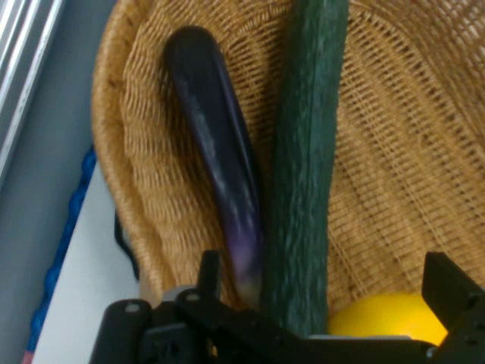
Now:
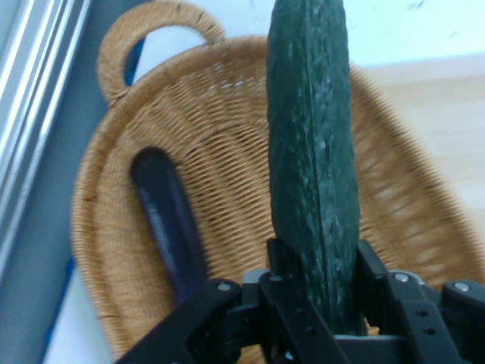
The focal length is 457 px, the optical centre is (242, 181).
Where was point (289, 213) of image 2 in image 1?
moved
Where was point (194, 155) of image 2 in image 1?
[242, 46]
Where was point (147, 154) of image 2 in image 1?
[187, 34]
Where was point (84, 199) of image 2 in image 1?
[108, 81]
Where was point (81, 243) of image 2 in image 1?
[105, 136]
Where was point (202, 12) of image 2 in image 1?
out of view
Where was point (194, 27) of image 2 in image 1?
out of view
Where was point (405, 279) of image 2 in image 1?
out of view
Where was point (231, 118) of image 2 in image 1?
out of view
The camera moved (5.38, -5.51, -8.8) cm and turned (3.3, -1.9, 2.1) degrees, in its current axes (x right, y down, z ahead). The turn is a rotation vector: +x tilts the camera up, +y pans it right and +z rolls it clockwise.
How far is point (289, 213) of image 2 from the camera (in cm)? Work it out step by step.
Match in image 1: it moved, so can't triangulate
Depth ≈ 16.1 cm
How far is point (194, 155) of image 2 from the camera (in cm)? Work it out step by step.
Match in image 1: (242, 46)
Lens distortion: small
Corrected for the turn = (242, 46) rotated by (-3.3, 1.9, -2.1) degrees = (253, 74)
Disparity in y = 74 - 155 = -81 px
Pixels from centre = 74 - 181 = -107 px
Depth = (focal length × move down - pixels from centre × move ahead) / disparity = (457 × (-5.51) - (-107) × (-8.8)) / (-81) = (-2518.07 - 941.6) / (-81) = -3459.67 / (-81) = 42.7 cm
